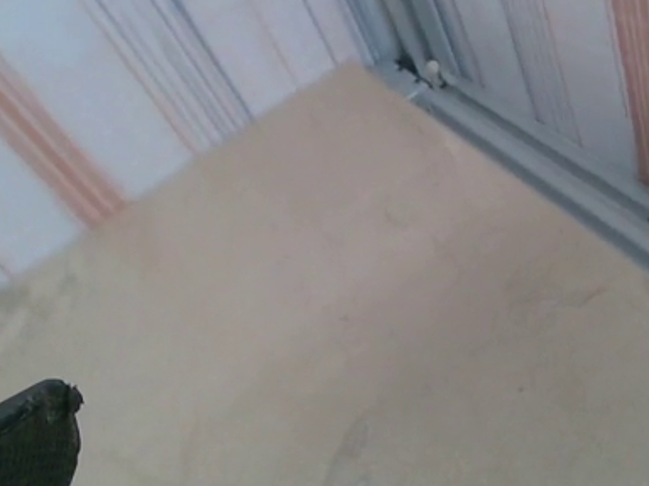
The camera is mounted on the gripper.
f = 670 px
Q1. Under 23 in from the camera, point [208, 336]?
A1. Yes

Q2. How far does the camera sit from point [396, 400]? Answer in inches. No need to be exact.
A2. 13 in

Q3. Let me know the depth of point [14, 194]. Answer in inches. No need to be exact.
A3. 21 in

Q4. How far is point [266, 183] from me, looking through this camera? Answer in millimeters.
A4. 493 mm

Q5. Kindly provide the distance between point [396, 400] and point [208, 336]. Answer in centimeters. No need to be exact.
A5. 14 cm

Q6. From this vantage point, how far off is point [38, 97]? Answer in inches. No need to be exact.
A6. 19 in

